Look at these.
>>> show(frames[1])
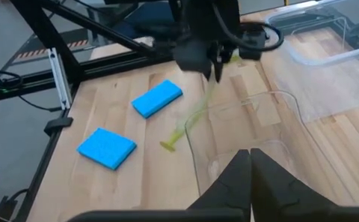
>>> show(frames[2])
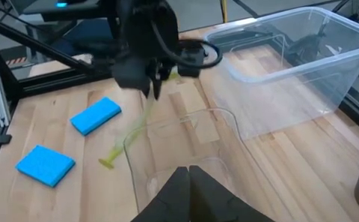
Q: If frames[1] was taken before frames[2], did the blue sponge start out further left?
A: no
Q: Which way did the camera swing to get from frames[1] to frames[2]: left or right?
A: right
